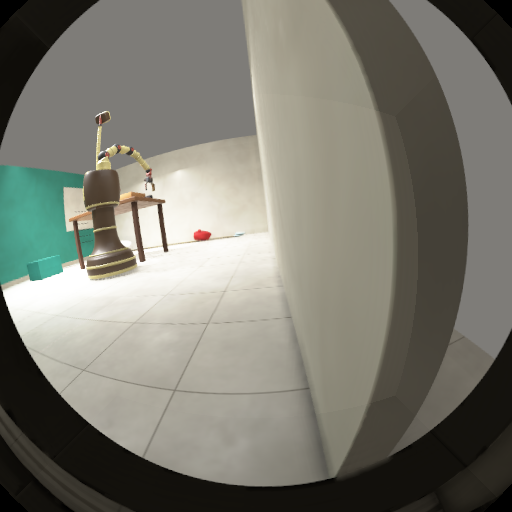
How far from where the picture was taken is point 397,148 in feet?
0.214

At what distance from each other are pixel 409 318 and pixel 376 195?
0.206 feet

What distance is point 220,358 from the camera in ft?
1.477

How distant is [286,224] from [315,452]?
1.576 ft

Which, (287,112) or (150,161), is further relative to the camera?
(150,161)

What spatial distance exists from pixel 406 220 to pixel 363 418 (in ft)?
0.421

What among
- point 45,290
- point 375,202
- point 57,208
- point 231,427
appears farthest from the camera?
point 57,208

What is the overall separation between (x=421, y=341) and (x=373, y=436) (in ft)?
0.328

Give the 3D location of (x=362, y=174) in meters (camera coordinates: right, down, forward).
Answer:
(0.056, -0.043, 0.092)

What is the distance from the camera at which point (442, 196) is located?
6.8cm

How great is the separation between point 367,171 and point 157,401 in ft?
1.533

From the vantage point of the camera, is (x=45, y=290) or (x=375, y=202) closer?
(x=375, y=202)

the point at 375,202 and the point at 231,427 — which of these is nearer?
the point at 375,202

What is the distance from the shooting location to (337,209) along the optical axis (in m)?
0.140

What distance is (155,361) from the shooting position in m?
0.437

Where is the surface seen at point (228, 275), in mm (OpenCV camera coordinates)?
(-160, 114, 1193)

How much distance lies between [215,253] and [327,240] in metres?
1.962

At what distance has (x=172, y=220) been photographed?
4.047 m

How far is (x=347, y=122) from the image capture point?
9.2 cm

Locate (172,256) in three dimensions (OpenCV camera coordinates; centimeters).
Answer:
(-96.6, 0.6, 225.8)

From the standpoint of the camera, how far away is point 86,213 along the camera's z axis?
78.40 inches

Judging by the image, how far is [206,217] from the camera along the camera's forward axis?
401.2 cm

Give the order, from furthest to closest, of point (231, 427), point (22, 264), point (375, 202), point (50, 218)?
point (50, 218) → point (22, 264) → point (231, 427) → point (375, 202)
